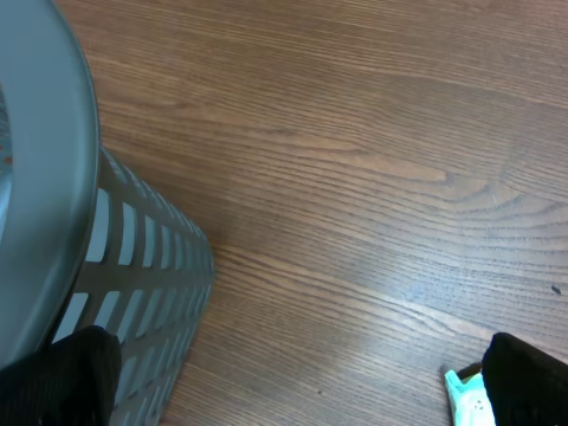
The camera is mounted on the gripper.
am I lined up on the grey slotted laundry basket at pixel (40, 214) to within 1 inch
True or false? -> False.
